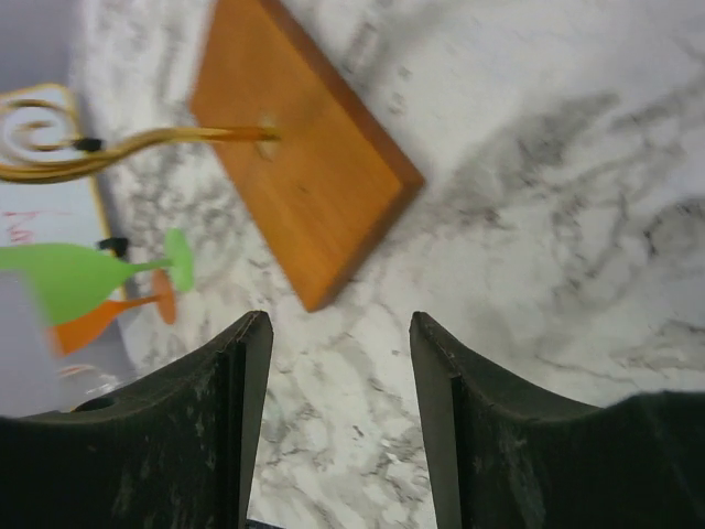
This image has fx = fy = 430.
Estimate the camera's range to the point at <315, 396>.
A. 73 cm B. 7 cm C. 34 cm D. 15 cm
C
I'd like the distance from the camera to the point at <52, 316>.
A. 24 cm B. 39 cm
B
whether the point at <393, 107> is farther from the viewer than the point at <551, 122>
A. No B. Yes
B
